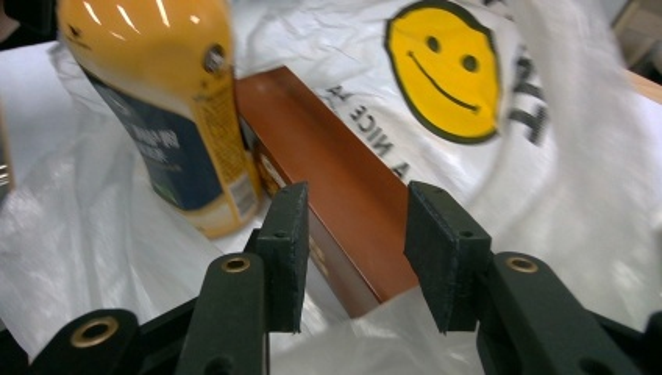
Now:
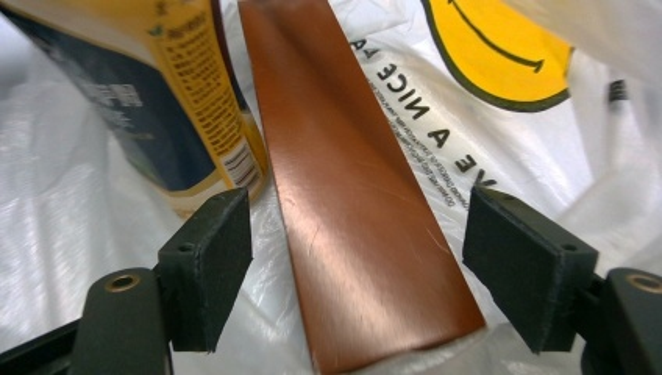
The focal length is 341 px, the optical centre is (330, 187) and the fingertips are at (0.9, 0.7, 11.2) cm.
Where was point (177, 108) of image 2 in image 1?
[202, 149]
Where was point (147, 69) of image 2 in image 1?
[186, 121]
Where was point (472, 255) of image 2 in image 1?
[409, 246]
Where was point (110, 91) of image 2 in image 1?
[157, 136]
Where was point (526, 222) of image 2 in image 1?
[441, 212]
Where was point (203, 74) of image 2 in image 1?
[224, 125]
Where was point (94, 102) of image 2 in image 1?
[141, 143]
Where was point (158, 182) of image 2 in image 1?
[176, 203]
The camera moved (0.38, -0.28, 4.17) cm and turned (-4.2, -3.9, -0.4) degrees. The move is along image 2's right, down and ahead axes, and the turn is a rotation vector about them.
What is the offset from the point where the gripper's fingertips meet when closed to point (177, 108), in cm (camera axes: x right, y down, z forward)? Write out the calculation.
In image 1: (202, 149)
Lens distortion: small
Without the rotation = (202, 149) rotated by (4.2, 3.9, 0.4) degrees = (227, 124)
Disparity in x = 227 − 177 = 50 px
Pixels from centre = 227 − 330 = -103 px
Depth = (focal length × move right − pixels from centre × move ahead) ÷ disparity = (341 × 0.38 − (-103) × 4.17) ÷ 50 = (129.58 − (-429.51)) ÷ 50 = 559.09 ÷ 50 = 11.2 cm
Right of the camera = (x − centre x) × depth ÷ focal length = (177 − 330) × 11.2 ÷ 341 = -5.0 cm
Down from the camera = (y − centre y) × depth ÷ focal length = (108 − 187) × 11.2 ÷ 341 = -2.6 cm
From the fingertips = (right, down, depth) − fingertips = (-5.0, -2.6, 11.2) − (0.9, 0.7, 11.2) = (-5.9, -3.3, 0.0) cm
Is that point where the fingertips would close? no
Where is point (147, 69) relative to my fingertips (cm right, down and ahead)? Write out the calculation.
In image 1: (186, 121)
Lens distortion: small
Without the rotation = (186, 121) rotated by (4.2, 3.9, 0.4) degrees = (211, 96)
Disparity in x = 211 − 147 = 64 px
Pixels from centre = 211 − 330 = -119 px
Depth = (focal length × move right − pixels from centre × move ahead) ÷ disparity = (341 × 0.38 − (-119) × 4.17) ÷ 64 = (129.58 − (-496.23)) ÷ 64 = 625.81 ÷ 64 = 9.8 cm
Right of the camera = (x − centre x) × depth ÷ focal length = (147 − 330) × 9.8 ÷ 341 = -5.3 cm
Down from the camera = (y − centre y) × depth ÷ focal length = (69 − 187) × 9.8 ÷ 341 = -3.4 cm
From the fingertips = (right, down, depth) − fingertips = (-5.3, -3.4, 9.8) − (0.9, 0.7, 11.2) = (-6.2, -4.1, -1.4) cm
Is that point where the fingertips would close? no
